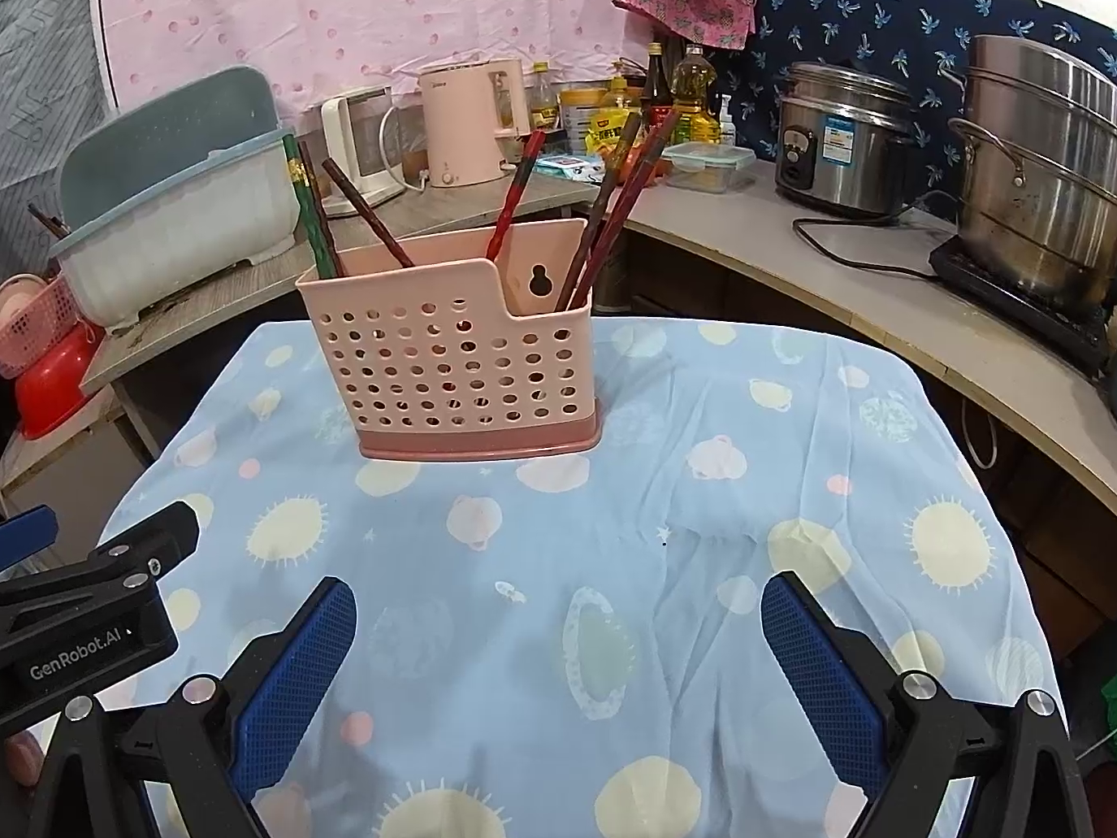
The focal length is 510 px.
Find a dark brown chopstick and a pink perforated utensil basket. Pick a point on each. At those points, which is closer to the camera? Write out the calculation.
Dark brown chopstick: pixel (662, 132), depth ~ 25.5 cm
Pink perforated utensil basket: pixel (450, 360), depth ~ 30.7 cm
Depths: 25.5 < 30.7
Answer: dark brown chopstick
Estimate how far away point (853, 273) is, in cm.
51.4
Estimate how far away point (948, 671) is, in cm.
18.2
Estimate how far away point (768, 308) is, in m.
0.578
